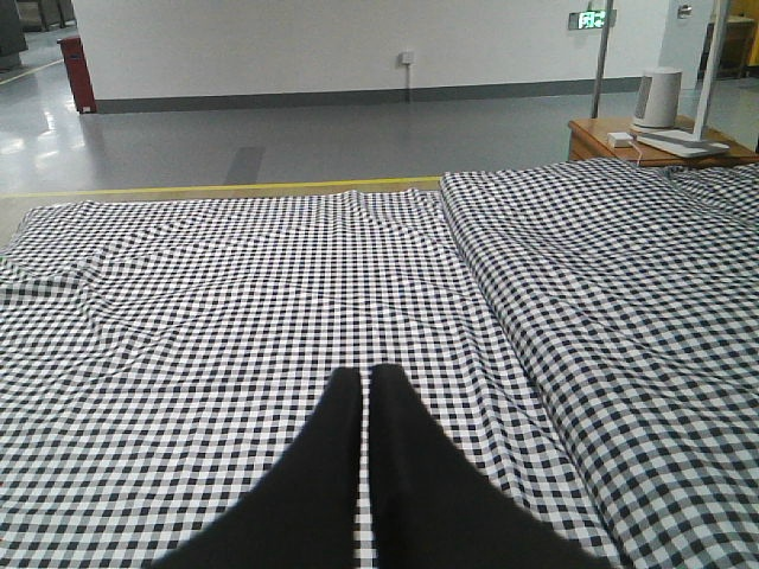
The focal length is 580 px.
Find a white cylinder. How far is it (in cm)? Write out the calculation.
Pixel: (657, 95)
Endpoints: (653, 127), (661, 67)
Size in the image = √((661 - 653)² + (127 - 67)²) = 61 px
Physical size ≈ 17.6 cm
Distance = focal length · physical size / size in the image = 580 · 17.6 / 61 = 167.3 cm
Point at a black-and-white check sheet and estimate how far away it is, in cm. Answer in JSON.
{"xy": [565, 308], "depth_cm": 83.4}
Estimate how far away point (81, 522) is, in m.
0.630
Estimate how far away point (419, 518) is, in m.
0.066
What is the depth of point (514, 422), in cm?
72.7
